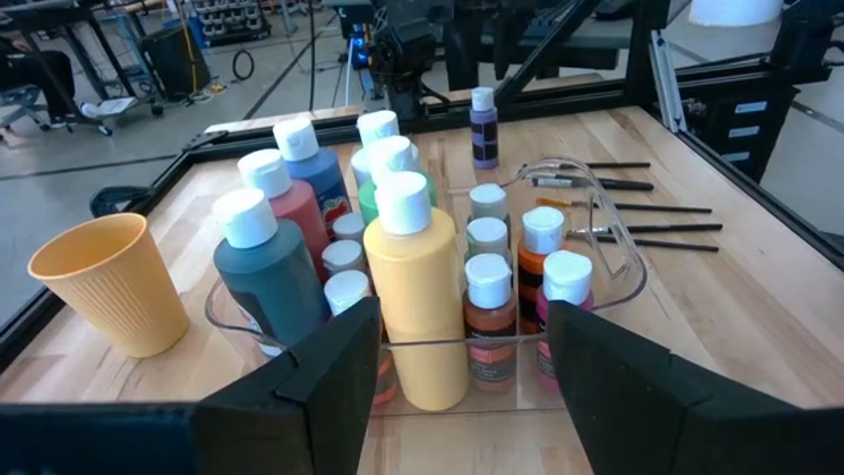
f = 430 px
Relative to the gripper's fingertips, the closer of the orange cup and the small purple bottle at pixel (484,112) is the orange cup.
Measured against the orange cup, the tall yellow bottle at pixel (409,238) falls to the right in the image.
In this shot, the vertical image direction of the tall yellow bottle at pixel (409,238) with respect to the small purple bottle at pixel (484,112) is down.
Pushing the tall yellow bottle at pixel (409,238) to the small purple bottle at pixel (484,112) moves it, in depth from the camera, farther
